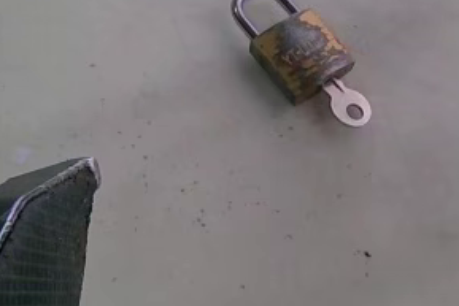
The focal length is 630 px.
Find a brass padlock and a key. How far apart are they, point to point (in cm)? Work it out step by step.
Brass padlock: at (297, 53), depth ≈ 18.4 cm
Key: at (347, 102), depth ≈ 18.6 cm
Offset in the image plane ≈ 2.1 cm
Depth offset = 18.6 - 18.4 = 0.2 cm
Distance = √(offset in the image plane² + depth offset²) = √(2.1² + 0.2²) = 2.1 cm
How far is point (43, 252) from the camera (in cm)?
7.8
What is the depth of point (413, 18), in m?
0.204
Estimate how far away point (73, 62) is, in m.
0.186
